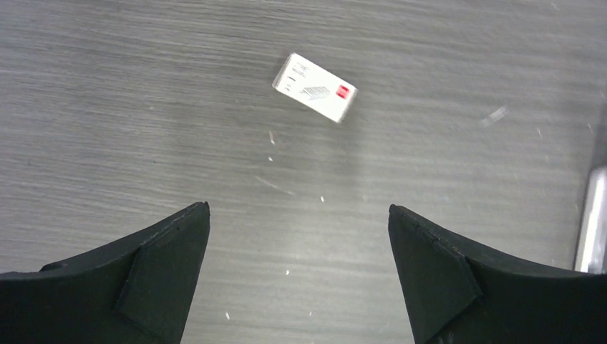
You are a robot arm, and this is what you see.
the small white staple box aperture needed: 3.0 centimeters.
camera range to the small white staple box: 23.4 centimeters.
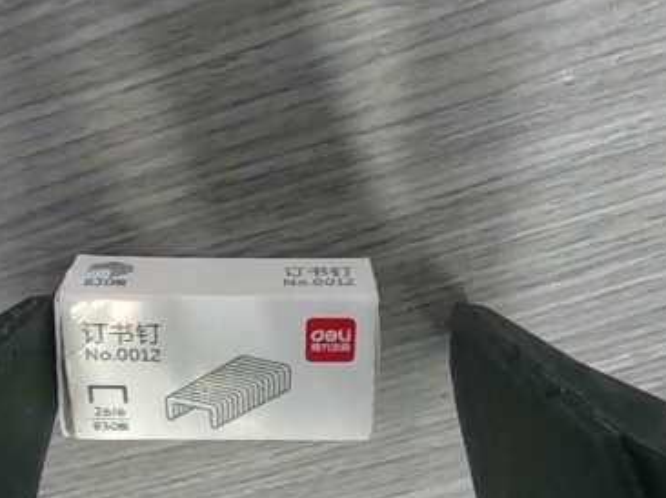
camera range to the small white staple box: 13.0 centimeters.
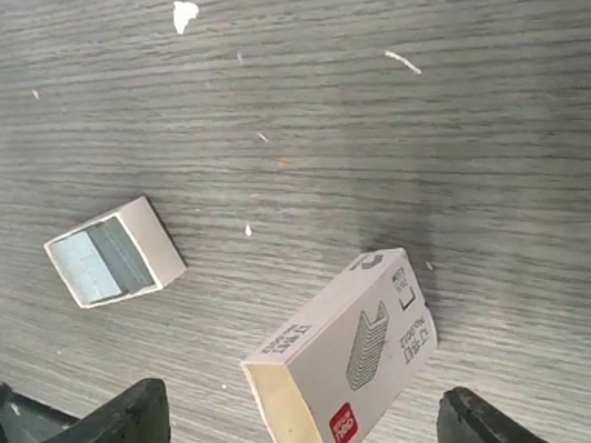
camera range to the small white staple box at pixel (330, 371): 14.9 centimeters.
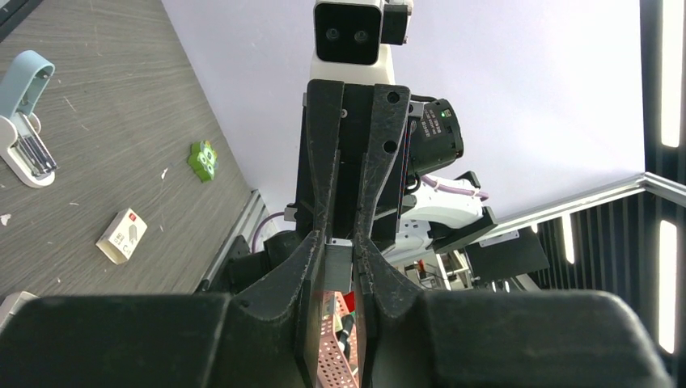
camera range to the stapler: 28.6 centimeters.
